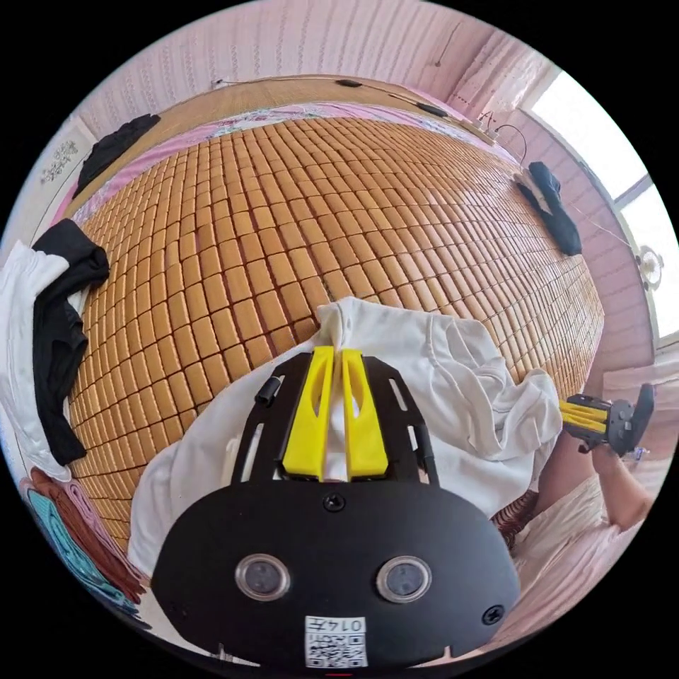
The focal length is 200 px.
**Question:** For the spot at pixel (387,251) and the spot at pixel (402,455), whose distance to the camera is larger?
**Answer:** the spot at pixel (387,251)

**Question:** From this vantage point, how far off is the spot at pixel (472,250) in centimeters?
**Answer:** 24.5 cm

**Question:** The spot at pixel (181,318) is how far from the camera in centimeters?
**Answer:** 16.1 cm

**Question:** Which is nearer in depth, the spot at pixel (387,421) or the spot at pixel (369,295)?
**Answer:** the spot at pixel (387,421)

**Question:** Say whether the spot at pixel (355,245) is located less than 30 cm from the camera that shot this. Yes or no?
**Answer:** yes

